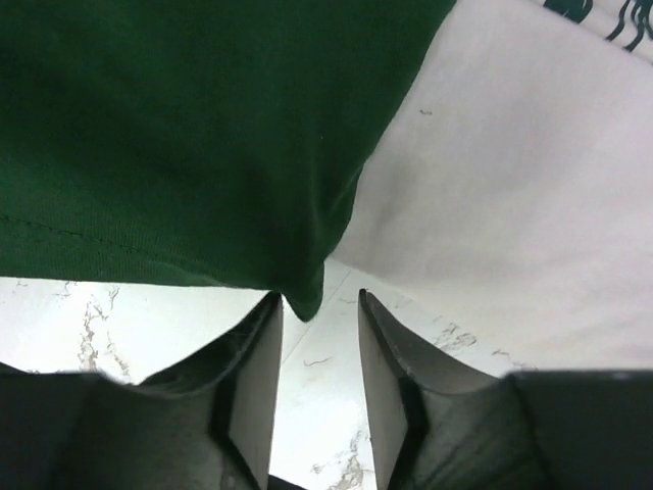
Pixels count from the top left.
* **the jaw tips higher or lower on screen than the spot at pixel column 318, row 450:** higher
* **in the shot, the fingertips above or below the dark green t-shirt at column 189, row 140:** below
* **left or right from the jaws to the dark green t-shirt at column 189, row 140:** left
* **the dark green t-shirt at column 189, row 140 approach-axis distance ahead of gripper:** 23mm
